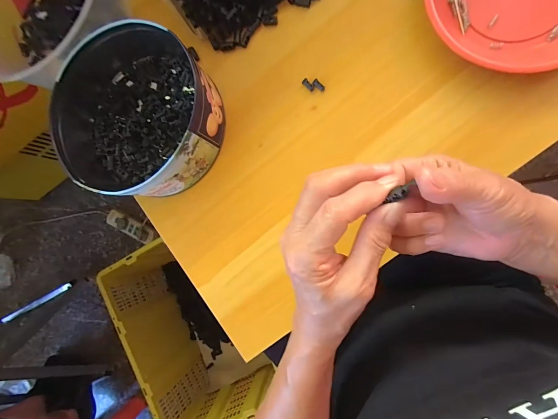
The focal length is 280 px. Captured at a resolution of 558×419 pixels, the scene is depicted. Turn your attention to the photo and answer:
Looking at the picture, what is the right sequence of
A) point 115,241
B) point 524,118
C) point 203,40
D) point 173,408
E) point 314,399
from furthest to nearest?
point 115,241, point 173,408, point 203,40, point 524,118, point 314,399

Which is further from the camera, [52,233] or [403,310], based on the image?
[52,233]

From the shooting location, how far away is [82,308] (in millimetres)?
1014

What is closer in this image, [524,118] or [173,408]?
[524,118]

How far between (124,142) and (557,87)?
0.513 meters

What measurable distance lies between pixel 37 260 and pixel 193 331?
0.665m

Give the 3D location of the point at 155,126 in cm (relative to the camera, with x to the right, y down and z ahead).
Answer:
(-16.0, -10.8, 36.3)

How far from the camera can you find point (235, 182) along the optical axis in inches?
14.30

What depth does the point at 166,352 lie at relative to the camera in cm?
81.4

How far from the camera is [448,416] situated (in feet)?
0.596

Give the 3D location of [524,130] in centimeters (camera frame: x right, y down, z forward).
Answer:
(27.1, -8.7, 31.0)

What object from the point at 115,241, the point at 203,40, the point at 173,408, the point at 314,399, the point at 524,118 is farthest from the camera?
the point at 115,241

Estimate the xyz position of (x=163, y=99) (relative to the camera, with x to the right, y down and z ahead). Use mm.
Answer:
(-155, -147, 375)

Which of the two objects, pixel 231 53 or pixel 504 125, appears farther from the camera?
pixel 231 53

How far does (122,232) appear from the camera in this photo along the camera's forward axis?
37.45 inches

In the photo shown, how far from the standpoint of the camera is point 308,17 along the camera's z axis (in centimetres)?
34.7

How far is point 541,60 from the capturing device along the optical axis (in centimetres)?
29.1

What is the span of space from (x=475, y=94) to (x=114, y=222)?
102.0 centimetres

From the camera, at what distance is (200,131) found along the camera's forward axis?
31.5 cm

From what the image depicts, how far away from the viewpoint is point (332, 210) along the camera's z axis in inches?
6.92

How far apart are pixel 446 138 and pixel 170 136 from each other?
13.11 inches

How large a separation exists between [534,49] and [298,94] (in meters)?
0.254

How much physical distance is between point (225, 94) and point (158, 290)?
27.98 inches
